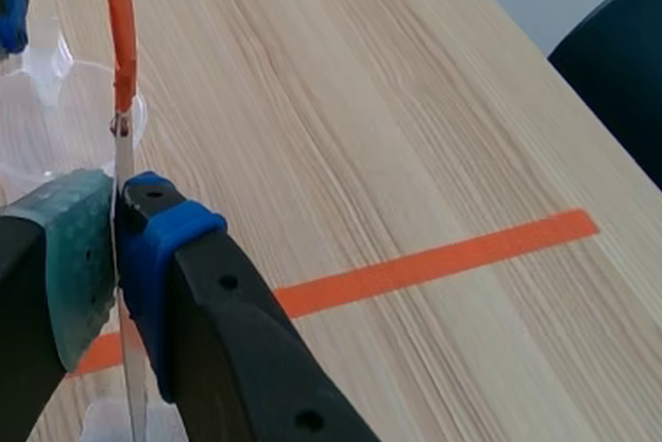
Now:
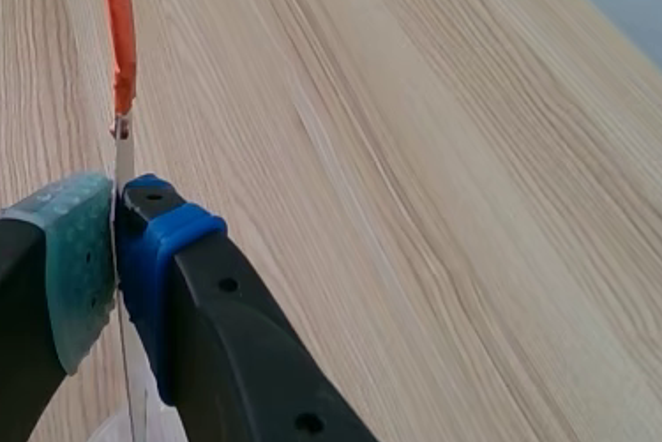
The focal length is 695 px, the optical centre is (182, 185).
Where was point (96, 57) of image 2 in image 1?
out of view
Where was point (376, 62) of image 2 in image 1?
out of view
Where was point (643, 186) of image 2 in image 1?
[412, 5]
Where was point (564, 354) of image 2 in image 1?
[340, 100]
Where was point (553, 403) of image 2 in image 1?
[329, 128]
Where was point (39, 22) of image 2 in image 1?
out of view
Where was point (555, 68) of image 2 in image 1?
out of view
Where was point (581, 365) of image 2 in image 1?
[351, 107]
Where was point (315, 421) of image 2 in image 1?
on the gripper
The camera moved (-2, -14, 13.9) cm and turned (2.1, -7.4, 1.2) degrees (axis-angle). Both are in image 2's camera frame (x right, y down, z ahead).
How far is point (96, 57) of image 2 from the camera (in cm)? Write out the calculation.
Same point in image 1: out of view, so can't triangulate
Depth ≈ 54.6 cm
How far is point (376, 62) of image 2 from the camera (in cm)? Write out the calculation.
Same point in image 1: out of view, so can't triangulate
Depth ≈ 51.8 cm
